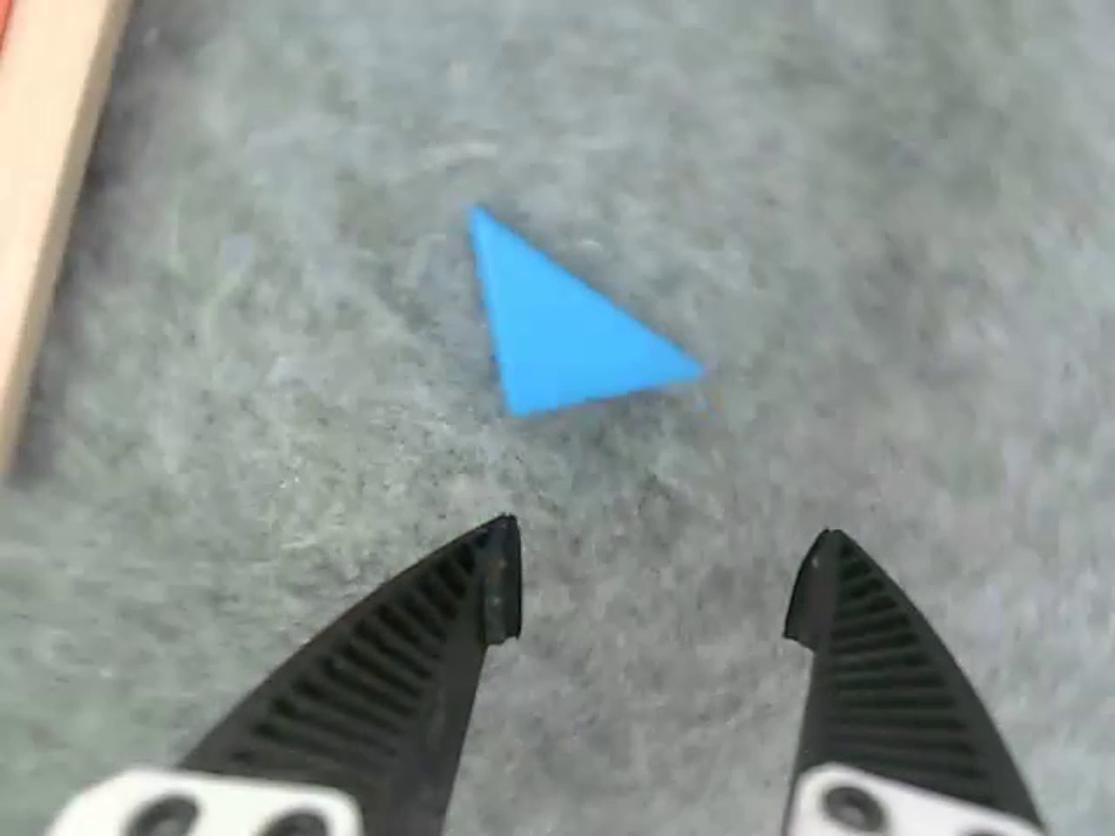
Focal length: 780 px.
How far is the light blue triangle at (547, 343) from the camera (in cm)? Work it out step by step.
True size: about 2.3 cm
Edges: (506, 401), (588, 286)
Apparent size = sqrt((588 - 506)^2 + (401 - 286)^2) = 141 px
Distance = focal length * true size / apparent size = 780 * 2.3 / 141 = 12.7 cm
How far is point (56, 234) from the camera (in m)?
0.110
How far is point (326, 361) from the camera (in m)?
0.130
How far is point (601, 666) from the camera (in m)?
0.160
